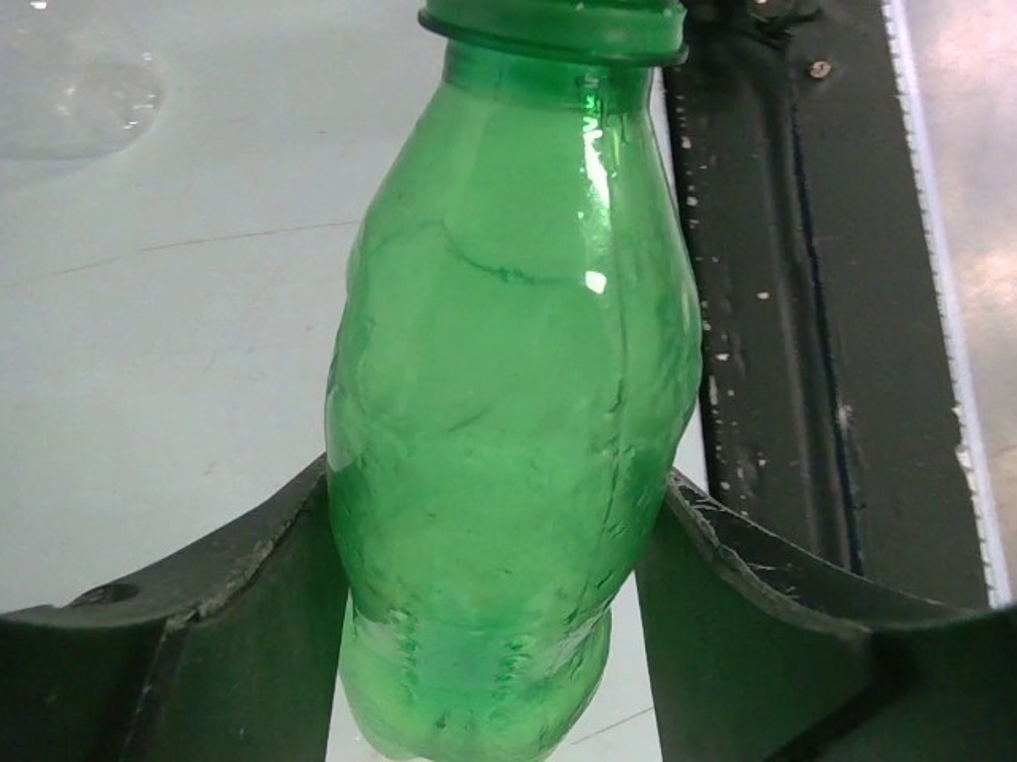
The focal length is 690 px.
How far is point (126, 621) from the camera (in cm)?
6.2
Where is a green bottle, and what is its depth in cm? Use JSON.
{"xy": [517, 365], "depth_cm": 8.6}
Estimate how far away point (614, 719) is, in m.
0.313
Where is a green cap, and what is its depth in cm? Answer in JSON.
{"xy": [625, 32], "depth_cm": 7.9}
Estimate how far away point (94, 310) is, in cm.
35.2
